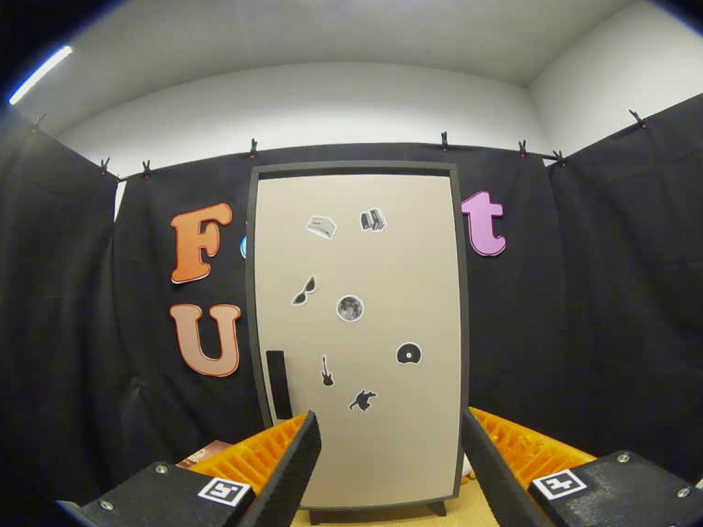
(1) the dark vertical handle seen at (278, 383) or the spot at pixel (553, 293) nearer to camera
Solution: Going with the dark vertical handle seen at (278, 383).
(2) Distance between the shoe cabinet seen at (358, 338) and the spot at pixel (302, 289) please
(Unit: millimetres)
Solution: Straight line: 135 millimetres.
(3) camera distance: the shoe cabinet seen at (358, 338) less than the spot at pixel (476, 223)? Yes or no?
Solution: Yes.
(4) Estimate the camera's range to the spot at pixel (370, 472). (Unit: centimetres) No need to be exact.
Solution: 45 centimetres or so.
